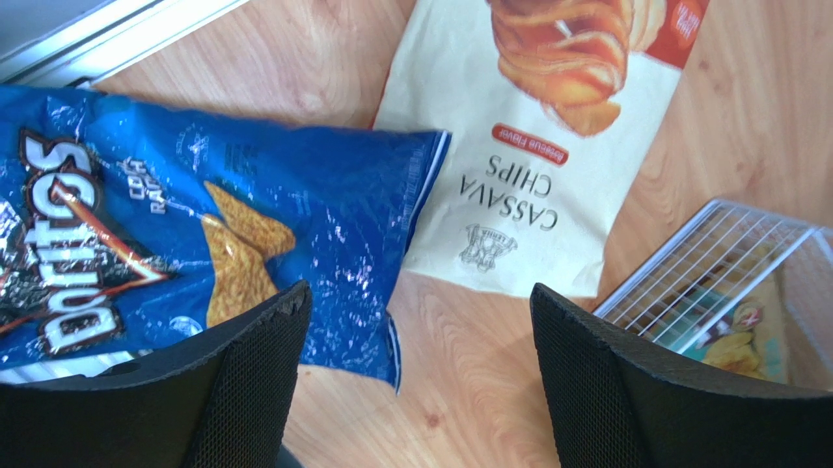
**How far to go forward till I'm level with the orange-and-cream bag seen at x=536, y=75 in inches? No need to be exact.**
5 inches

**From the tips of the fingers, how far is it to the CHIPS bag seen at x=177, y=210 in inches? No need to be exact.**
7 inches

**Say whether the arm needs to shift left or right to align with the orange-and-cream bag seen at x=536, y=75.**
right

